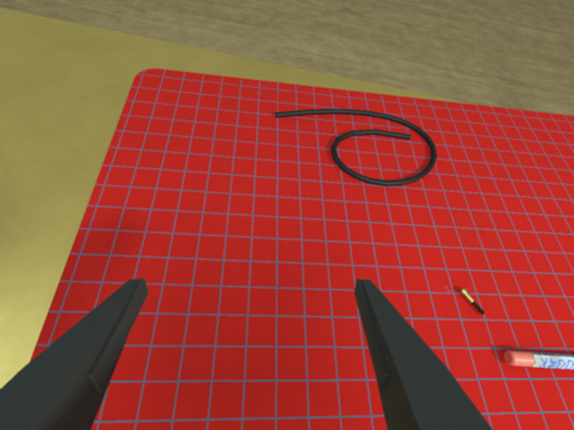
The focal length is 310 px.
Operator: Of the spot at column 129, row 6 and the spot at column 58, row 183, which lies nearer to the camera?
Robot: That's the spot at column 58, row 183.
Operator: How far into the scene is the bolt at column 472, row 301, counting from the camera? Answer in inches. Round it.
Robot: Estimated at 8 in.
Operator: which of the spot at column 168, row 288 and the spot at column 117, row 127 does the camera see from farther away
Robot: The farther one is the spot at column 117, row 127.
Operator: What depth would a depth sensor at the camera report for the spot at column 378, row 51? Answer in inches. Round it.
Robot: Roughly 58 in.
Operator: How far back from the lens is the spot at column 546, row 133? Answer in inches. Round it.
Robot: 13 in.
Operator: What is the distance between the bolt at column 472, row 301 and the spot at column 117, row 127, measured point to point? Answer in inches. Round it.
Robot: It's about 12 in.
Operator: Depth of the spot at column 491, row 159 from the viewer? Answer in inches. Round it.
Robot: Around 11 in.
